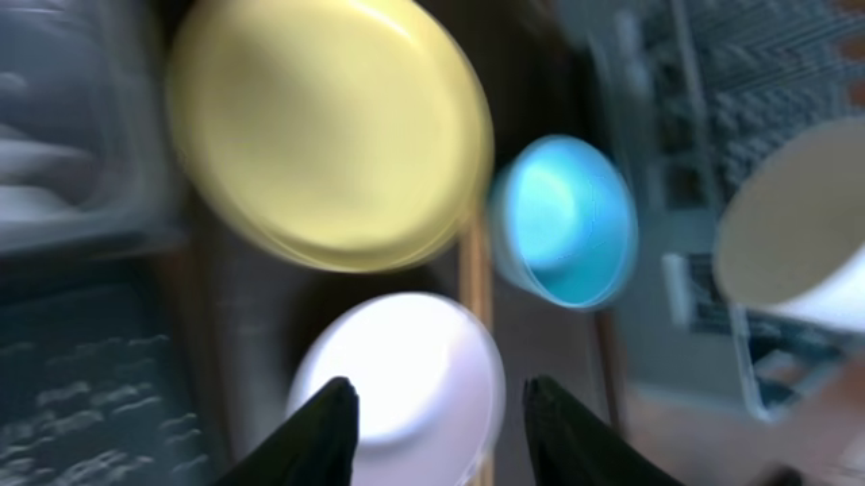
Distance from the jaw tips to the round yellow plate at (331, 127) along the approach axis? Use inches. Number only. 8.3
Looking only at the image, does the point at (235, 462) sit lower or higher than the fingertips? lower
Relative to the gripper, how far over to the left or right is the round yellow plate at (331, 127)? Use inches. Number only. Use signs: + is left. +2.6
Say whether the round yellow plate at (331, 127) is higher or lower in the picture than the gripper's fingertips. higher
